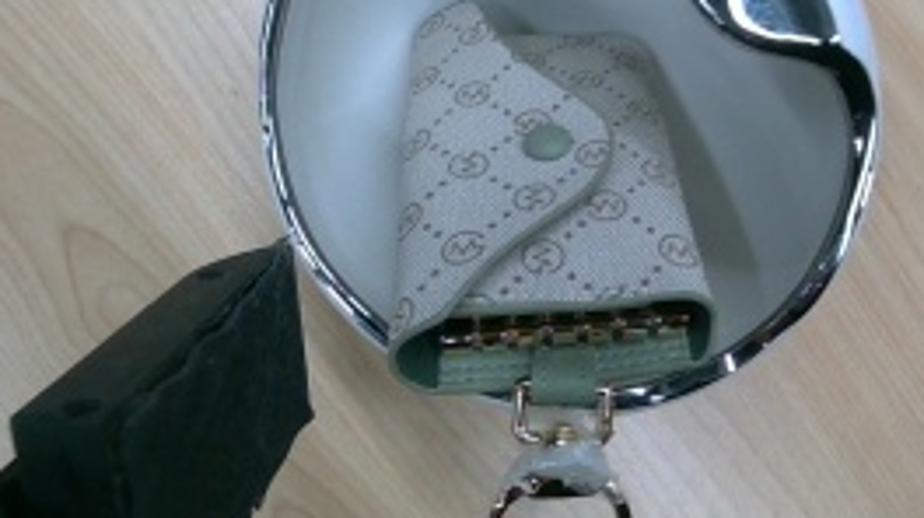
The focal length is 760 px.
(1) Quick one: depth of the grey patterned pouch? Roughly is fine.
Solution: 14 cm.
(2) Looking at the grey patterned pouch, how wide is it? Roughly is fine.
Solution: Somewhere near 6 cm.
